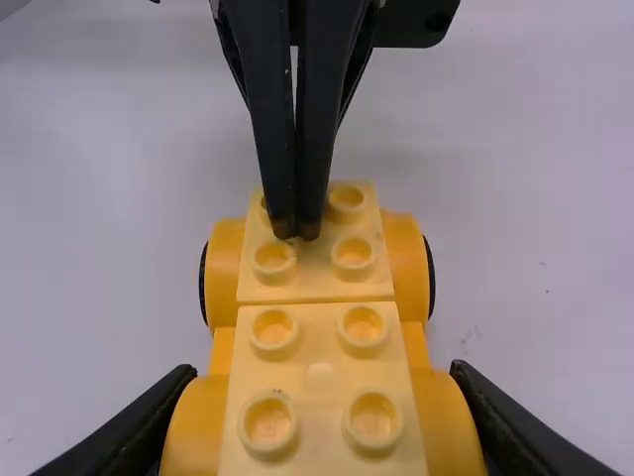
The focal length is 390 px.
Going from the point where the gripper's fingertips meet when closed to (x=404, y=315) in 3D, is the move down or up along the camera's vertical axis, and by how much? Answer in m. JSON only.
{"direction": "up", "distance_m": 0.017}

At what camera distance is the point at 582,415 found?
0.098 m

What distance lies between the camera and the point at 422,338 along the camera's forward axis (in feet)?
0.291

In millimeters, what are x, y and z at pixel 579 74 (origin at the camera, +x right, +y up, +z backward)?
(150, 96, -221)

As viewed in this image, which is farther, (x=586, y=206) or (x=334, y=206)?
(x=586, y=206)

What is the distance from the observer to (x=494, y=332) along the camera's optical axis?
0.114 meters

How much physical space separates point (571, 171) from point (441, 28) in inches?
3.38

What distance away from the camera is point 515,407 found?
70 millimetres

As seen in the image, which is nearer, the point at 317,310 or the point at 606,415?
the point at 317,310

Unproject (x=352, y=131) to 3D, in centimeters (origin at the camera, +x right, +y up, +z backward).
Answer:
(1.6, 5.4, -18.8)

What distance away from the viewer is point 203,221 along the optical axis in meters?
0.149

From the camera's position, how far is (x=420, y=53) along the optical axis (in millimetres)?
246

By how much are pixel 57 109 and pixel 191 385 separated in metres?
0.207

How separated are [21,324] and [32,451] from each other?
42 millimetres

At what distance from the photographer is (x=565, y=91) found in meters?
0.208

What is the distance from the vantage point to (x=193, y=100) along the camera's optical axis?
21.3 cm

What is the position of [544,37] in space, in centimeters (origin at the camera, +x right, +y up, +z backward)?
(15.1, 13.7, -25.7)

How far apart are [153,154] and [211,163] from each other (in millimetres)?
30

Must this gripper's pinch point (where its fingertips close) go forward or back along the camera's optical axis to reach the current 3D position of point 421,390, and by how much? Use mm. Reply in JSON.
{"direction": "back", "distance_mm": 23}

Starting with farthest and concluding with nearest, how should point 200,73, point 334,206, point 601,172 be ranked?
point 200,73
point 601,172
point 334,206

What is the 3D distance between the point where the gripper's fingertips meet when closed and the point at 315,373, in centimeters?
2.9

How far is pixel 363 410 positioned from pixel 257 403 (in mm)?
17

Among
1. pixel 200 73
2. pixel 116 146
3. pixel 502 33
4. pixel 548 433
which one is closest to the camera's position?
pixel 548 433

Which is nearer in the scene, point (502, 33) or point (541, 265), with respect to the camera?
point (541, 265)

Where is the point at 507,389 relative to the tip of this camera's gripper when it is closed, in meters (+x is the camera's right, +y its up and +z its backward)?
(0.050, -0.004, -0.008)

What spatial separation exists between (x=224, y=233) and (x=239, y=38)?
49 millimetres

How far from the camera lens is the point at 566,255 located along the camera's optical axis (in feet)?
0.436
